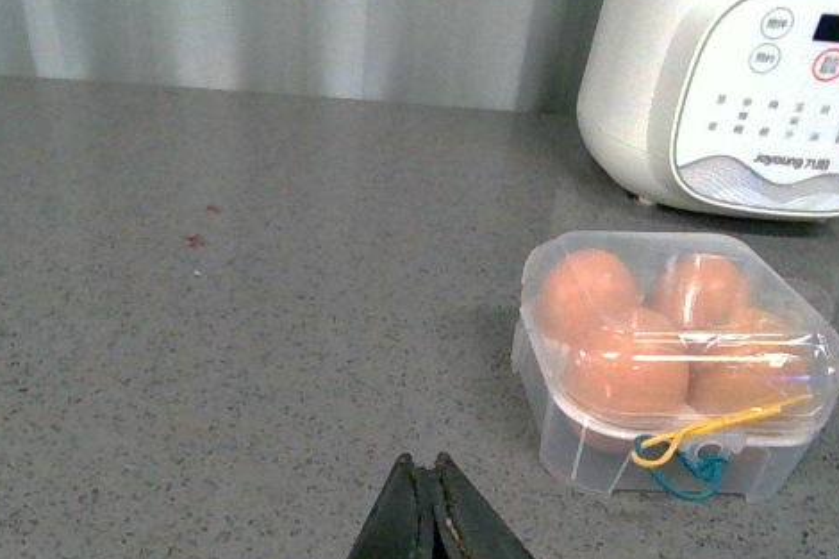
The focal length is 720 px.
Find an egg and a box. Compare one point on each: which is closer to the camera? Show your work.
Egg: at (589, 288), depth ≈ 26.7 cm
Box: at (657, 336), depth ≈ 23.8 cm
Comparison: 23.8 < 26.7
Closer: box
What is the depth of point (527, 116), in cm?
72.3
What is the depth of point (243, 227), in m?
0.44
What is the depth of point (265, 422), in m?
0.28
